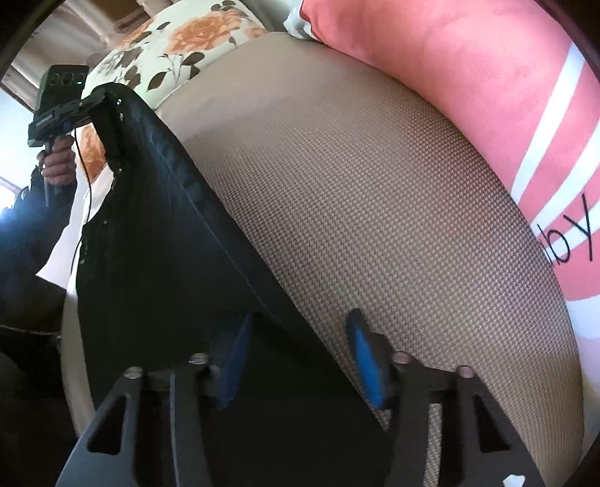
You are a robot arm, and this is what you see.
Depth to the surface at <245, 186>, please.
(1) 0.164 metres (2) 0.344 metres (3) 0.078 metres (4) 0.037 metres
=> 1
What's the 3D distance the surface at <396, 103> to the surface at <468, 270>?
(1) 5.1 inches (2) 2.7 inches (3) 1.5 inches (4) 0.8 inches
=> 1
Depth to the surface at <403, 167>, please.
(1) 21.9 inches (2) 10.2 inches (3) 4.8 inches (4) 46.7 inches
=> 3
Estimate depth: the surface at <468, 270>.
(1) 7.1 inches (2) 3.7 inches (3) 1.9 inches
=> 2
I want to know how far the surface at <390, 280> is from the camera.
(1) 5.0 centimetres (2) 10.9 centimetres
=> 2
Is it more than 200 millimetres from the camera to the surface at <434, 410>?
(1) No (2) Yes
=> 1
